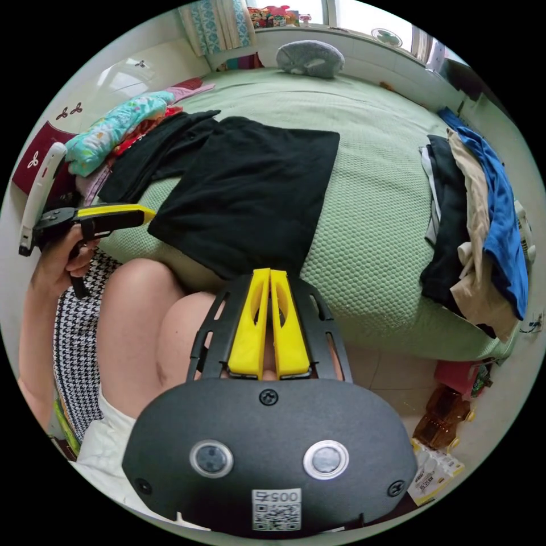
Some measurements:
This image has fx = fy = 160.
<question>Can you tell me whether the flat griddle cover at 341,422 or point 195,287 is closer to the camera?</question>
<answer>No flat griddle cover in this image.</answer>
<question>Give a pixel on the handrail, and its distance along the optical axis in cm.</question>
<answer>Not in view.</answer>
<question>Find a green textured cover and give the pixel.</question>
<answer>369,227</answer>
